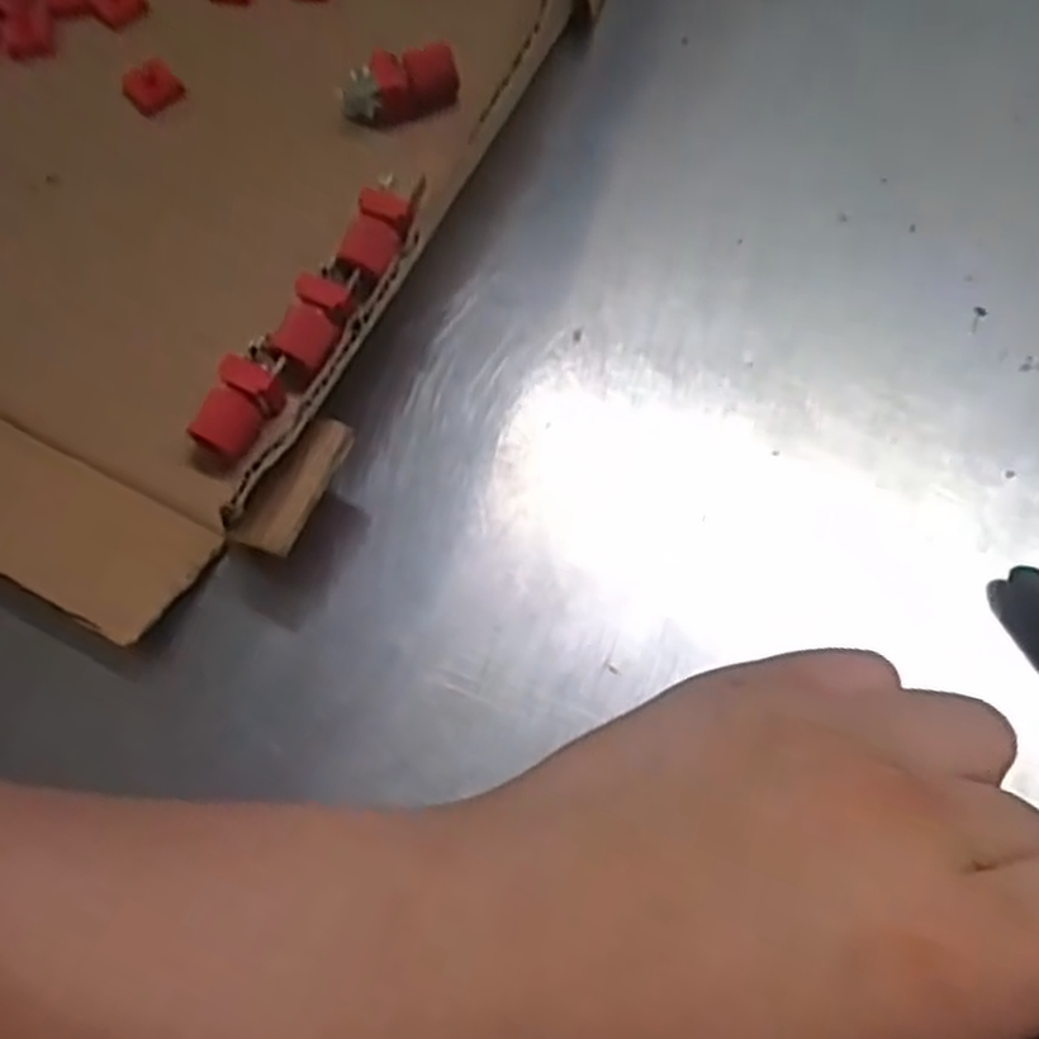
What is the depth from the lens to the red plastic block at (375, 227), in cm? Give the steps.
Opposite edges: (395, 192), (363, 273)
Real size across the view ≈ 2.3 cm
Size in the image = √((395 - 363)² + (273 - 192)²) = 87 px
Focal length ≈ 950 px
Depth = focal length × real size / size in the image = 950 × 2.3 / 87 = 25.1 cm
